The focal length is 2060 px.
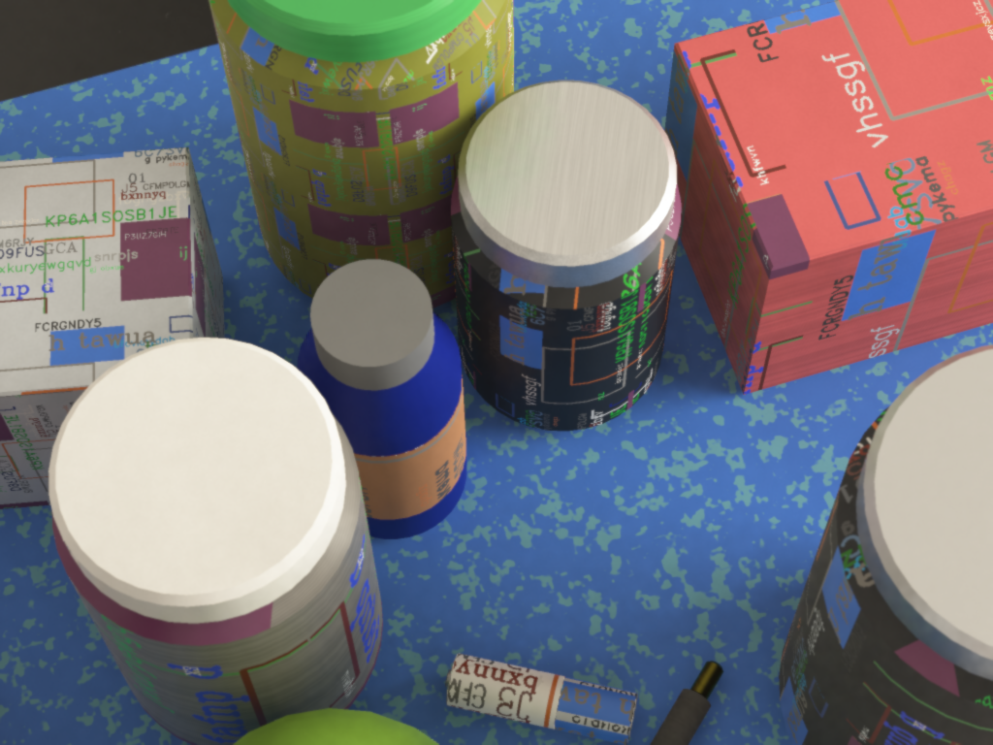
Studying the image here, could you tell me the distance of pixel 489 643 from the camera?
0.570 m

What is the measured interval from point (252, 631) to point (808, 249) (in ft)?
0.582

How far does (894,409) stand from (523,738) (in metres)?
0.164

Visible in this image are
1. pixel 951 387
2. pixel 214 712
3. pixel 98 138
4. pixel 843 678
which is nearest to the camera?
pixel 951 387

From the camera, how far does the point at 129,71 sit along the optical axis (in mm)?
656

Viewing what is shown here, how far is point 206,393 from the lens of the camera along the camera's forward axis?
47.6 cm

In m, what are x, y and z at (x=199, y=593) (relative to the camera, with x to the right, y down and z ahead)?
(-0.066, 0.049, 0.455)

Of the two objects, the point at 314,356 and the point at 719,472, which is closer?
the point at 314,356

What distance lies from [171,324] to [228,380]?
61 mm

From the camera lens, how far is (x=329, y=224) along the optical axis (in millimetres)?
564

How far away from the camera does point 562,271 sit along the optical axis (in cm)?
51.3

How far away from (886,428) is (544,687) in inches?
5.75

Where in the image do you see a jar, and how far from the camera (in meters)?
[564,253], 0.509 meters

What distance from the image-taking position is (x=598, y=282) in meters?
0.520

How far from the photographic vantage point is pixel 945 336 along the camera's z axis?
61.0 centimetres

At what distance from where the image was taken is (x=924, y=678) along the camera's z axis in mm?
440

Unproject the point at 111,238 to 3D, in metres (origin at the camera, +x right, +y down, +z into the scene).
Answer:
(-0.102, -0.035, 0.544)

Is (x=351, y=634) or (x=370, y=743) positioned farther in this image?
(x=351, y=634)

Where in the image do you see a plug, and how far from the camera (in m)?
(689,708), 0.552 m
